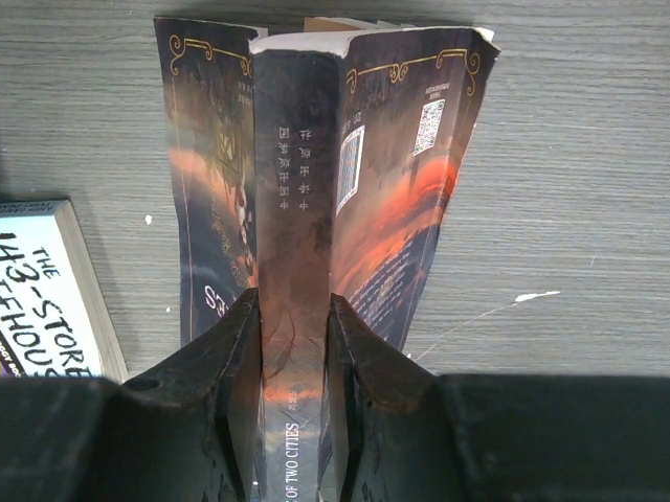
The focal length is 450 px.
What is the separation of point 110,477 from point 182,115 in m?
0.192

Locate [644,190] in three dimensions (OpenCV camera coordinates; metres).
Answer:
(0.169, -0.033, 0.258)

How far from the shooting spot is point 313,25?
0.648 feet

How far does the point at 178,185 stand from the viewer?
228 millimetres

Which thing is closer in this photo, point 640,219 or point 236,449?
point 236,449

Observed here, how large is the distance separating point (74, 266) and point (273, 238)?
0.592ft

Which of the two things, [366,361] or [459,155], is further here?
[459,155]

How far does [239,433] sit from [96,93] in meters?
0.189

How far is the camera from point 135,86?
20.8cm

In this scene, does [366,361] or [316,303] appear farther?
[316,303]

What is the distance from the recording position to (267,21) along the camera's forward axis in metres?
0.201

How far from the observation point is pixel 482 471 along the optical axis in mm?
32

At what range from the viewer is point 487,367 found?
0.317 metres

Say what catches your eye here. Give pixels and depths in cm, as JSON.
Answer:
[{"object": "book", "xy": [296, 157], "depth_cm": 9.8}]

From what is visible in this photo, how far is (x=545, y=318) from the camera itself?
0.982 feet

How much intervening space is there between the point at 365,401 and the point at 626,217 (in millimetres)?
259

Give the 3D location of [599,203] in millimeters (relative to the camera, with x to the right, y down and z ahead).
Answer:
(146, -26, 260)

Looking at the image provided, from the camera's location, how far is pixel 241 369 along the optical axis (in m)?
0.090
